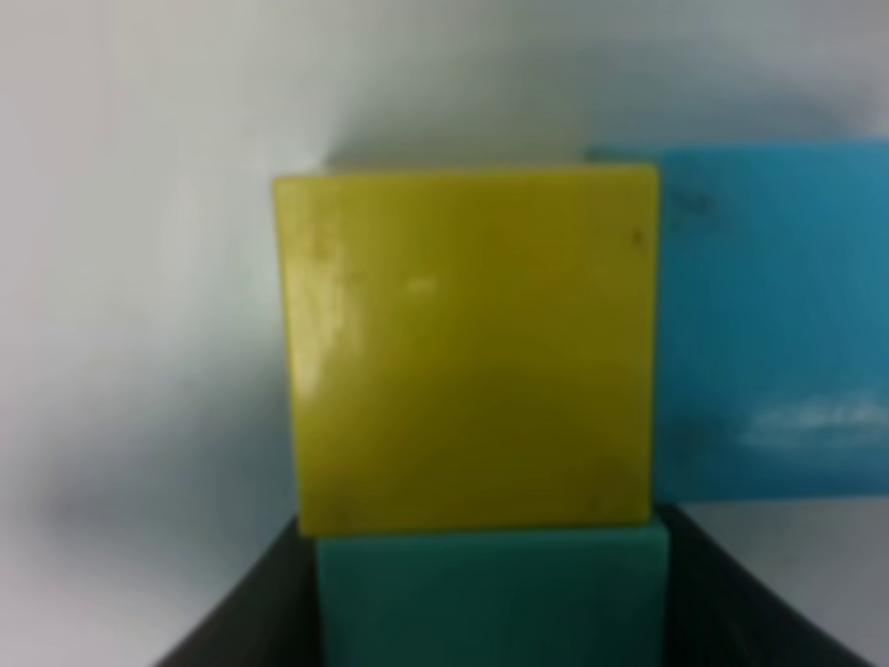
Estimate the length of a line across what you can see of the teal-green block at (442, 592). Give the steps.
True size ~ 4.2 cm
Edges: (318, 592), (666, 592)
Size in the image = 666 - 318 = 348 px
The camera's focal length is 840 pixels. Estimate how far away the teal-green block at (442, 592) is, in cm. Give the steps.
Depth = focal length * true size / size in the image = 840 * 4.2 / 348 = 10.1 cm
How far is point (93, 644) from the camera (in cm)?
8.5
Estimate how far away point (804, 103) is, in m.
0.124
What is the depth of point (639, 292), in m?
0.092
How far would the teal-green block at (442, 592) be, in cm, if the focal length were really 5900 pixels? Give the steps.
Depth = focal length * true size / size in the image = 5900 * 4.2 / 348 = 71.2 cm
